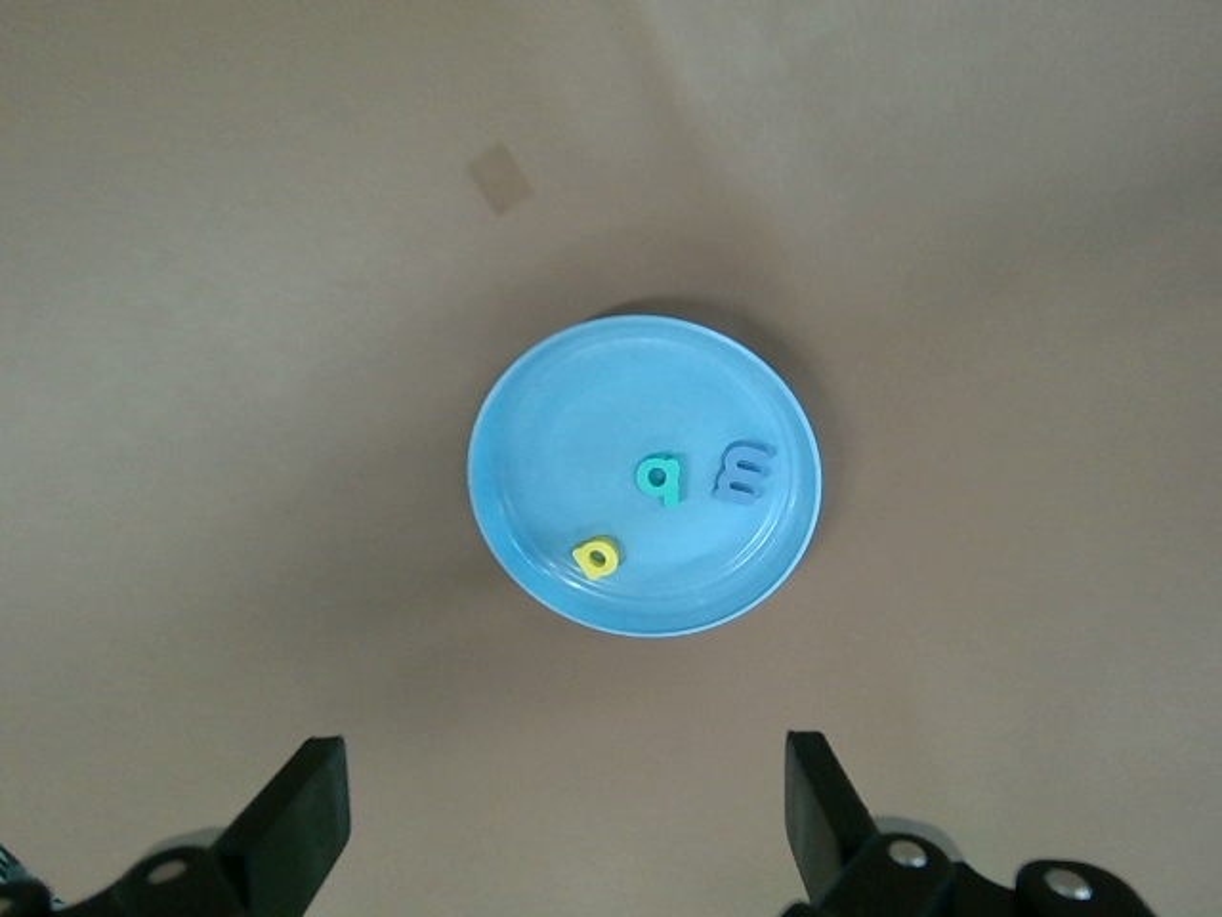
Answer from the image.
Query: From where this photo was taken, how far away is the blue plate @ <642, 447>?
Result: Roughly 42.4 cm
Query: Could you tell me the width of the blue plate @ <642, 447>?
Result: Roughly 19.5 cm
